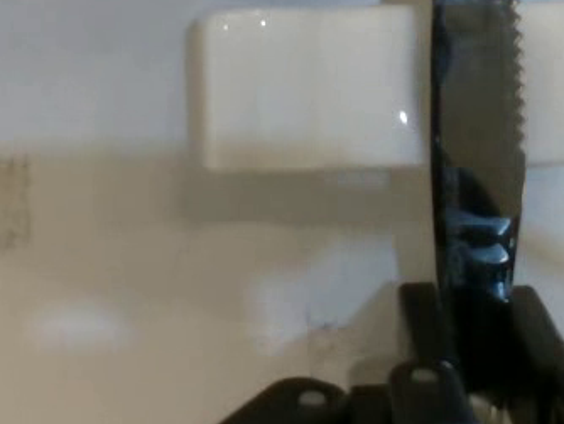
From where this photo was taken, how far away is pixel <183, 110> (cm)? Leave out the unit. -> 20.8
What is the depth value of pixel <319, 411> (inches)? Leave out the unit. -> 5.2
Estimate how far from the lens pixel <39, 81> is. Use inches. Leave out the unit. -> 8.2
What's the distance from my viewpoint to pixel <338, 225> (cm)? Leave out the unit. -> 21.1
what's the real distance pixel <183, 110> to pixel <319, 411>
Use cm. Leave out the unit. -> 9.2
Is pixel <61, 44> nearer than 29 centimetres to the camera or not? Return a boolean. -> true
